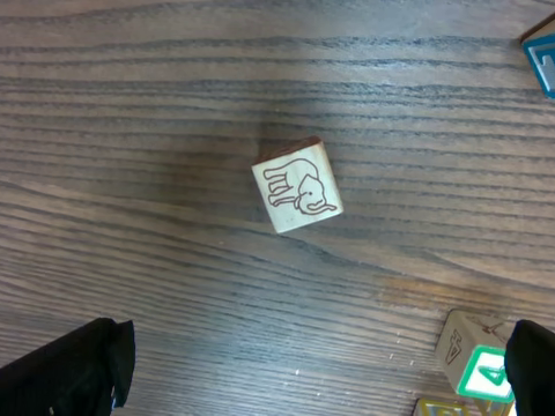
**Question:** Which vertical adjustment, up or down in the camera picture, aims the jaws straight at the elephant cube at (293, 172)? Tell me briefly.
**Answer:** In the picture, up.

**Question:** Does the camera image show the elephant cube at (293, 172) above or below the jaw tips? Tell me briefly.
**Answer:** In the camera image, the elephant cube at (293, 172) is above the jaw tips.

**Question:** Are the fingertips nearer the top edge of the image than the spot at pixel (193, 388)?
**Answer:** Yes.

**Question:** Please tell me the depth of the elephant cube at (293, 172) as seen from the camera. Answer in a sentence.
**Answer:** It's about 14.9 cm away.

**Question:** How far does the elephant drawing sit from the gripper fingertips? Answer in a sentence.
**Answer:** I estimate 6.9 cm.

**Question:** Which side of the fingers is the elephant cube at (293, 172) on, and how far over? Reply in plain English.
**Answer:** 0.4 cm to the left to line up with the elephant cube at (293, 172).

